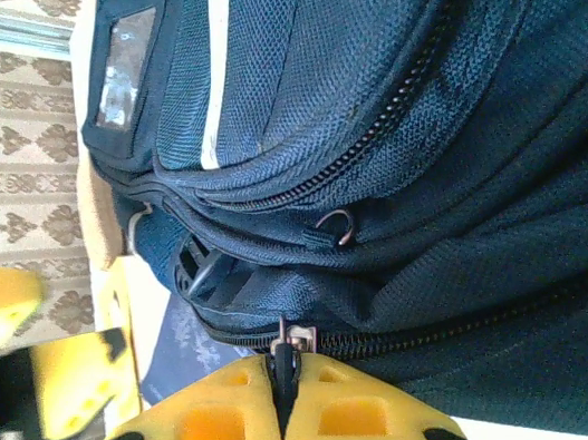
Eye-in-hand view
Prompt: Work out how far the point at column 20, row 196 is from the camera's viewpoint.
A: 0.975 m
B: 0.671 m
Response: B

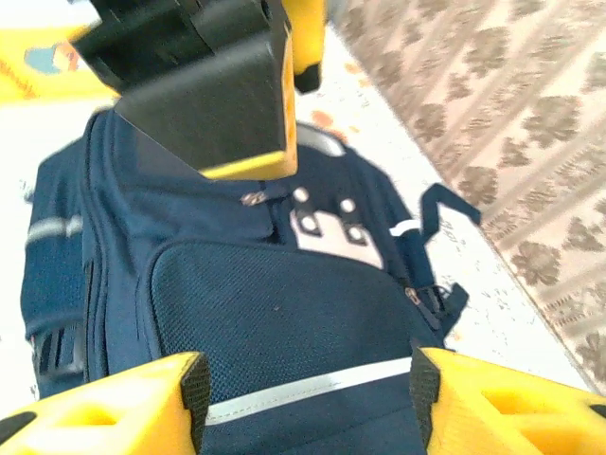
Prompt: Work out how far the point at column 32, row 165 is from the camera's viewpoint.
A: 0.366 m
B: 0.235 m
C: 0.097 m
D: 0.151 m
Response: A

